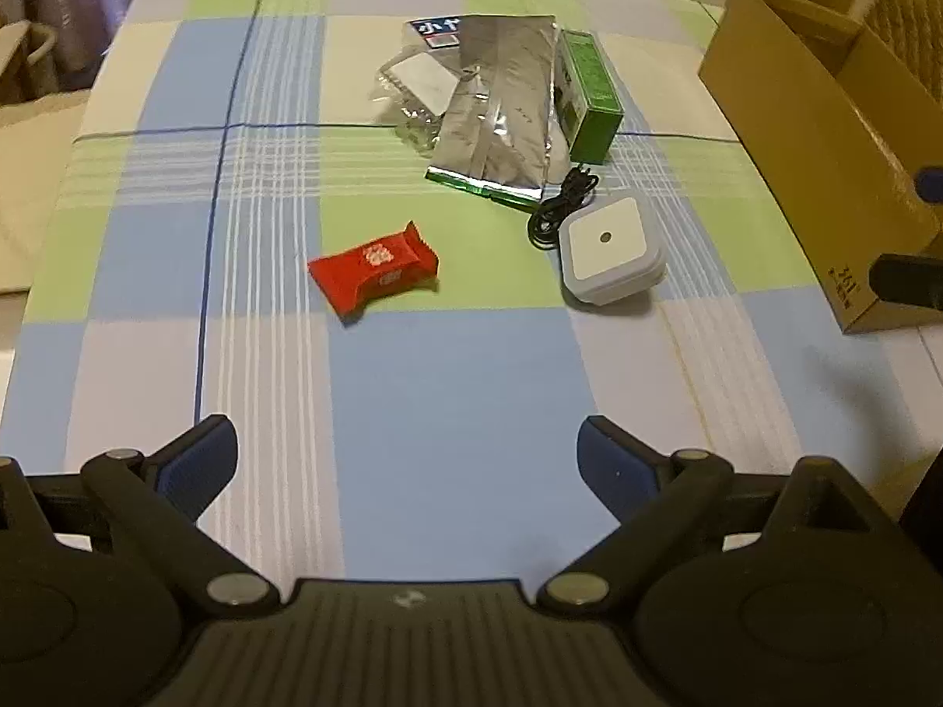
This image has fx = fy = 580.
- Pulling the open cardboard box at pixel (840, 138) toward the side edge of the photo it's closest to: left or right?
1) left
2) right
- 2
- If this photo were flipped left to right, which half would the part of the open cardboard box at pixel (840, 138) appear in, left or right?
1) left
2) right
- 1
